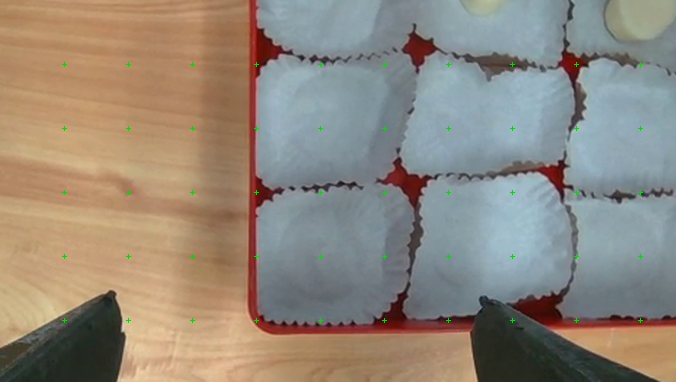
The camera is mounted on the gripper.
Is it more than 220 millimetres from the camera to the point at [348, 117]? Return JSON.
{"estimate": true}
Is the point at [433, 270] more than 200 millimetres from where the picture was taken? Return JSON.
{"estimate": true}
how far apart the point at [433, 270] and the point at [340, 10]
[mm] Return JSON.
{"estimate_mm": 144}
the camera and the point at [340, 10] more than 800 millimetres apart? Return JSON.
{"estimate": false}
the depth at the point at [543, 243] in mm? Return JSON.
{"estimate_mm": 324}
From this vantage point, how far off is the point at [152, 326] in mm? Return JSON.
{"estimate_mm": 313}
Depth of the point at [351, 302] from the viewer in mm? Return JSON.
{"estimate_mm": 311}
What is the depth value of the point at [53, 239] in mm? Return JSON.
{"estimate_mm": 310}
